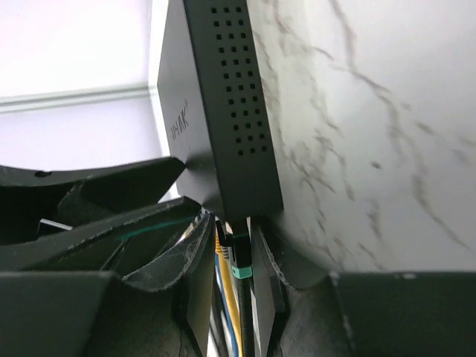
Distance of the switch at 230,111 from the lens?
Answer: The distance between the lens and the switch at 230,111 is 115 millimetres.
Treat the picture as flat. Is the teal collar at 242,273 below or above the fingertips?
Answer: In the picture, the teal collar at 242,273 is below the fingertips.
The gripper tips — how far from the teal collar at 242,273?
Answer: From the end effector fingertips to the teal collar at 242,273 it is 27 millimetres.
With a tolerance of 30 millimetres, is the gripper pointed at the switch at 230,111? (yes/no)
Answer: no
